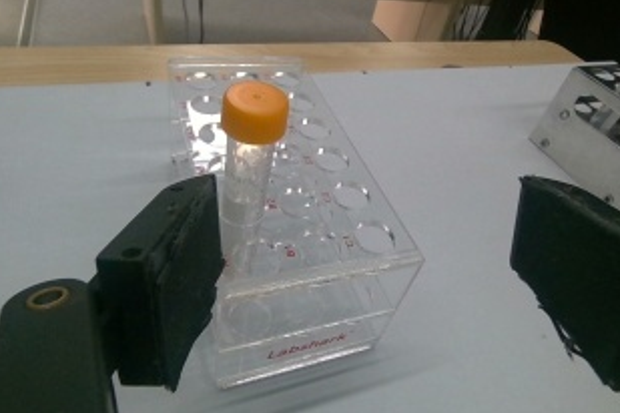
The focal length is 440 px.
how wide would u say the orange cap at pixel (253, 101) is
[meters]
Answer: 0.02m
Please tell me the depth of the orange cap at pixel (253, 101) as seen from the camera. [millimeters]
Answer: 135mm
